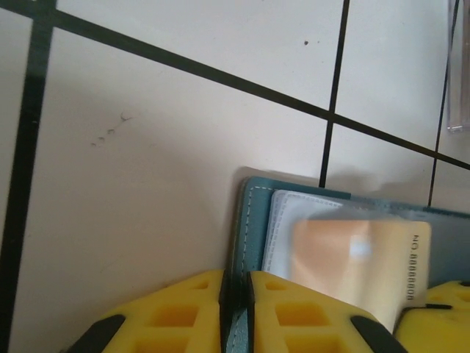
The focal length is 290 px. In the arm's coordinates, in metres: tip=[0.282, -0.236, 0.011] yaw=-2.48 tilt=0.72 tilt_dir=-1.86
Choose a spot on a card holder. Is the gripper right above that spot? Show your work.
Card holder: at (246, 220)
Where the gripper would land: (238, 284)
Error right in the image ≈ 0.005 m
Error up in the image ≈ 0.021 m
Image right, in the arm's axes = (cos(yaw), sin(yaw)) = (cos(-2.48), sin(-2.48)) = (-0.789, -0.614)
Image up, in the arm's axes = (-sin(yaw), cos(yaw)) = (0.614, -0.789)
Move = error right × image right + error up × image up = 0.005 × (-0.789, -0.614) + 0.021 × (0.614, -0.789) = (0.009, -0.020) m
Target = tip + move = (0.282, -0.236) + (0.009, -0.020) = (0.291, -0.256) m
Length of the move = √(0.009² + (-0.020)²) = 0.022 m
Lined up (within 0.02 m)? 0.022 ≥ 0.02, so no
